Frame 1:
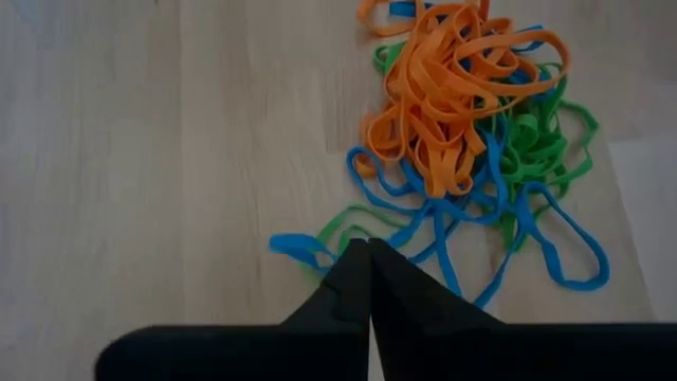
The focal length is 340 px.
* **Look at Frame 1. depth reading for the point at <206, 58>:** 22cm
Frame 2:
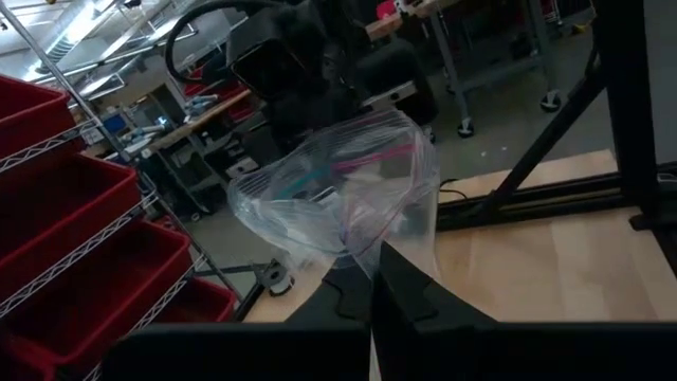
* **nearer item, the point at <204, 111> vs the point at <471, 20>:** The point at <471, 20>
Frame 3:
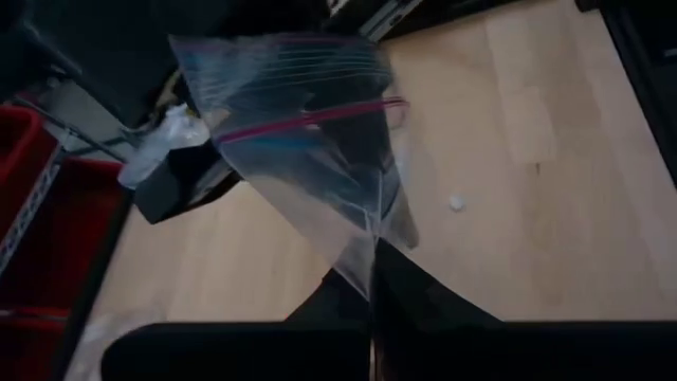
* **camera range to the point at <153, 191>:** 15cm
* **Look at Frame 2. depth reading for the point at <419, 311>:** 6cm
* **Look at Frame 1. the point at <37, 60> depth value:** 21cm
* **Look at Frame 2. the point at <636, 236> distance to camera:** 48cm
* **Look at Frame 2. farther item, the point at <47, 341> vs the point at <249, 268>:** The point at <249, 268>
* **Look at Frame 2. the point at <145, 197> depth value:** 130cm
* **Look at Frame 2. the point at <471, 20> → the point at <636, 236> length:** 358cm
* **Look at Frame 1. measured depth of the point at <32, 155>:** 20cm
